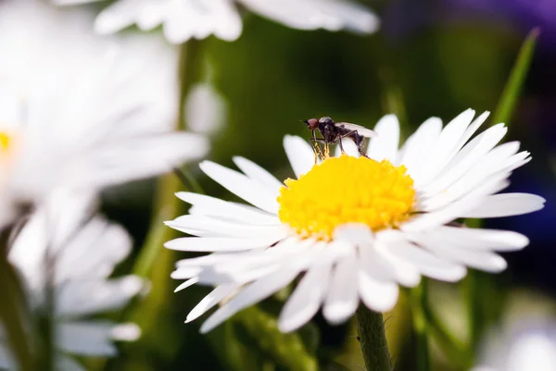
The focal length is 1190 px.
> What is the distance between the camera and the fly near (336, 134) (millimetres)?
About 84 mm
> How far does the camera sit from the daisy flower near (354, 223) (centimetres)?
About 7.0 cm
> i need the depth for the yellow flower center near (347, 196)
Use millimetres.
About 72 mm
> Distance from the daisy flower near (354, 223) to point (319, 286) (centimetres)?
About 0.8 cm
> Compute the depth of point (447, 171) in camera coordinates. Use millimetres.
About 74 mm
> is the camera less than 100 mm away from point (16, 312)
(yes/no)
Yes
